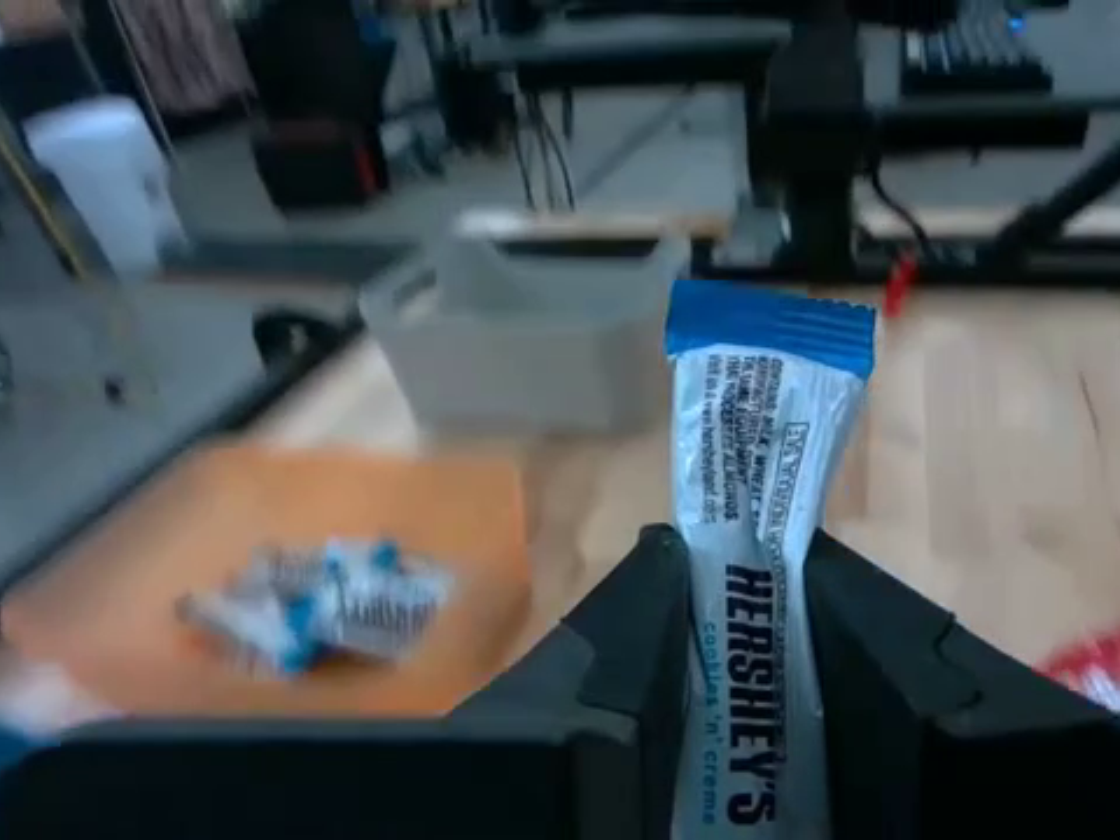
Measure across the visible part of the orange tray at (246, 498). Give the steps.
Physical span: about 20.2 cm
Edge pixels: (33, 580), (528, 580)
Apparent span = 528 - 33 = 495 px
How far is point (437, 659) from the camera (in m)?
0.28
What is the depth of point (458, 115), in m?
3.90
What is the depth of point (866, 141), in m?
0.54
